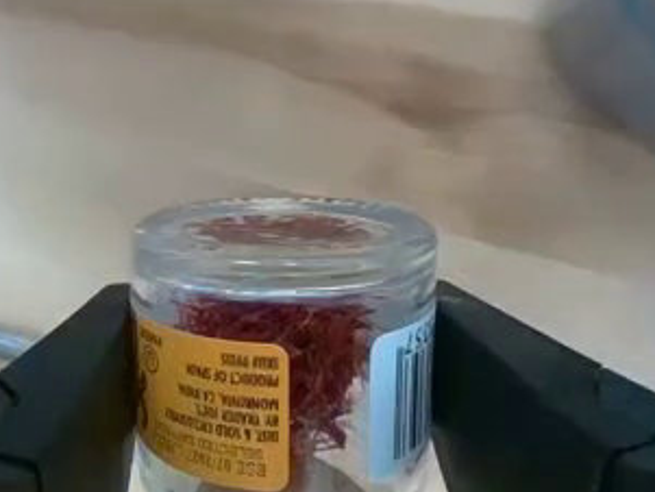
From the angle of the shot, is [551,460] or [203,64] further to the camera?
[203,64]

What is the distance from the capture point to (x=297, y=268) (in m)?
0.08

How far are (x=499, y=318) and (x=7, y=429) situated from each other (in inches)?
2.40

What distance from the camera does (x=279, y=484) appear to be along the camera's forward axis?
83 millimetres

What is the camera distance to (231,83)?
196mm

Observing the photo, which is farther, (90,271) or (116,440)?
(90,271)

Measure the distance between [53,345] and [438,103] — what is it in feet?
0.45

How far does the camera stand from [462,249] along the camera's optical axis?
19.7 centimetres

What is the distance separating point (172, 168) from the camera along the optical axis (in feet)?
0.66

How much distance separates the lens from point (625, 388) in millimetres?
77

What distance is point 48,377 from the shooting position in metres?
0.07

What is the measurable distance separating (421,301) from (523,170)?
0.379 feet

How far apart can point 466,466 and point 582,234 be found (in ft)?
0.39

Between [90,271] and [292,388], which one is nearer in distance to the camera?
[292,388]

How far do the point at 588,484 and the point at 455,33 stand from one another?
146 millimetres

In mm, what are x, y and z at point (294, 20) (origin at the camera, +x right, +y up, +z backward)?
(-9, 62, -193)

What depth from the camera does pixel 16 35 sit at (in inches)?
7.82

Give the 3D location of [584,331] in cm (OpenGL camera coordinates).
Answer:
(6.6, -2.2, -19.7)

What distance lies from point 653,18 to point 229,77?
10.9cm

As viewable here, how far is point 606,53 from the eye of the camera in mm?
188

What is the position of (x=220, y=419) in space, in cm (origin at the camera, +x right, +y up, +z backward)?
(-1.3, -2.0, -8.3)
